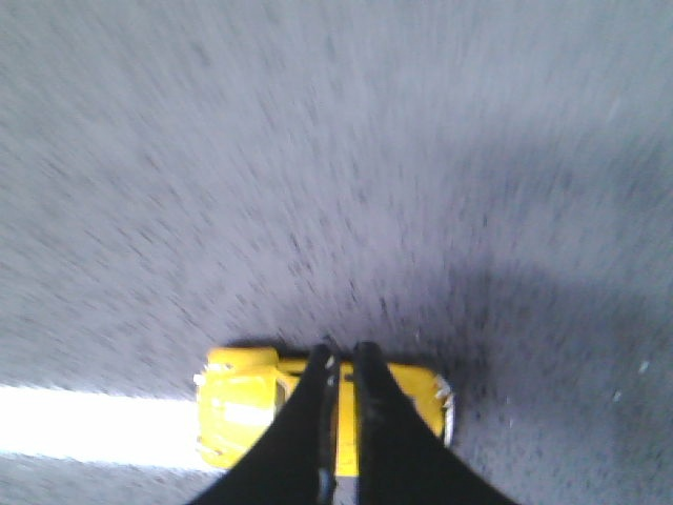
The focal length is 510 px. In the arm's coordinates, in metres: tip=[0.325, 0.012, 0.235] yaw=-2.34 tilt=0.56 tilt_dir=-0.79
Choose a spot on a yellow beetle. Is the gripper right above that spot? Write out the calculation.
Yellow beetle: pixel (244, 384)
Spot straight below the gripper: (340, 364)
Gap right in the picture ≈ -0.038 m
Gap up in the picture ≈ -0.005 m
Picture right, in the arm's axes = (cos(yaw), sin(yaw)) = (cos(-2.34), sin(-2.34)) = (-0.696, -0.718)
Picture up, in the arm's axes = (-sin(yaw), cos(yaw)) = (0.718, -0.696)
Move = gap right × picture right + gap up × picture up = -0.038 × (-0.696, -0.718) + (-0.005) × (0.718, -0.696) = (0.023, 0.031) m
Goal = tip + move = (0.325, 0.012) + (0.023, 0.031) = (0.348, 0.043) m
Distance to move = √(0.023² + 0.031²) = 0.039 m
Lined up (within 0.02 m)? 0.039 ≥ 0.02, so no
